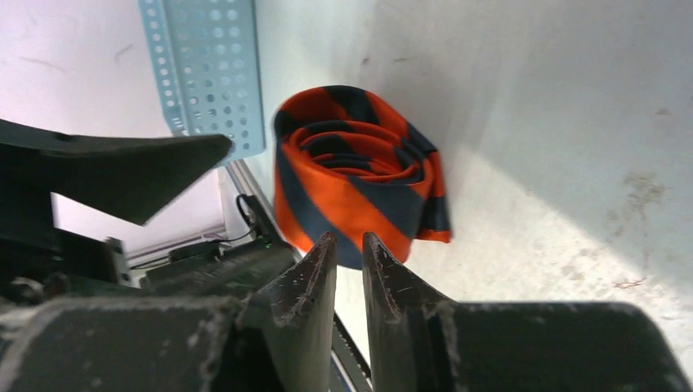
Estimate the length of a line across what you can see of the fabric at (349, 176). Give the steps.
True size: about 8.4 cm
Endpoints: (275, 187), (439, 163)
Size in the image = sqrt((439 - 275)^2 + (187 - 163)^2) = 166 px
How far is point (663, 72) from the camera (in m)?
0.097
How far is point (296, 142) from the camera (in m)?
0.171
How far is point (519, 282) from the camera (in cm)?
15.6
